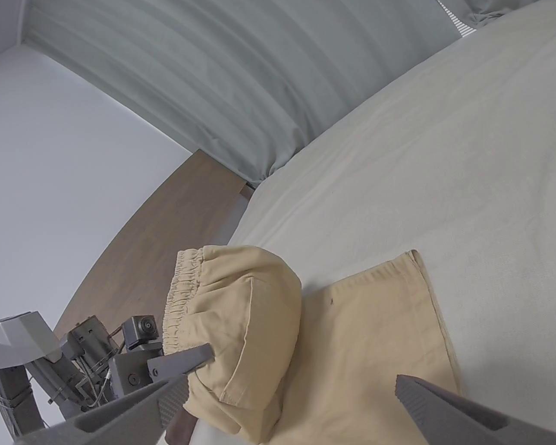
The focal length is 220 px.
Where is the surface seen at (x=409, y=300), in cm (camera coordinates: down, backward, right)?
(8.2, -21.3, 14.6)

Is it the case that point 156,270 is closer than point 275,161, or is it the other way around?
point 156,270

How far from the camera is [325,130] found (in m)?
1.172

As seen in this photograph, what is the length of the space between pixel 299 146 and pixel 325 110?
0.247m

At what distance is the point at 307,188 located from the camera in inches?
28.86

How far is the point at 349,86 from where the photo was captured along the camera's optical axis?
3.258ft

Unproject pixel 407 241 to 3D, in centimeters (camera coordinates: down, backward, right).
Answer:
(2.0, -27.1, 17.3)

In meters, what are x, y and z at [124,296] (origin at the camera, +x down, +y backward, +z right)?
(0.287, -0.815, -0.667)

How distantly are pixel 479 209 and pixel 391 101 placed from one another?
2.128ft

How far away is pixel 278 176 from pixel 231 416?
3.876 feet

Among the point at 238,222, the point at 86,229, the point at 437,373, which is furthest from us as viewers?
the point at 238,222

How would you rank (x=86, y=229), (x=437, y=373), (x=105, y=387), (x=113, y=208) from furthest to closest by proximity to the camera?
1. (x=113, y=208)
2. (x=86, y=229)
3. (x=105, y=387)
4. (x=437, y=373)

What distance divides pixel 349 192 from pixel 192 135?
1236mm

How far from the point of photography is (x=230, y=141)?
1.383 metres

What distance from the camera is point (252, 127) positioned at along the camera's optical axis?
4.199 ft

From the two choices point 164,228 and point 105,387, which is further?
point 164,228

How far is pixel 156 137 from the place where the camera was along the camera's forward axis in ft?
4.430

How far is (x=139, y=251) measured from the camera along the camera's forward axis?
3.113ft

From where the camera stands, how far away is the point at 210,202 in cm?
130.6

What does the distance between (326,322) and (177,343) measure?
20.7 cm

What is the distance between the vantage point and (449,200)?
25.4 centimetres

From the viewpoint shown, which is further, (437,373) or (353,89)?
(353,89)

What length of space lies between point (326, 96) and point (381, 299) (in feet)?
3.605
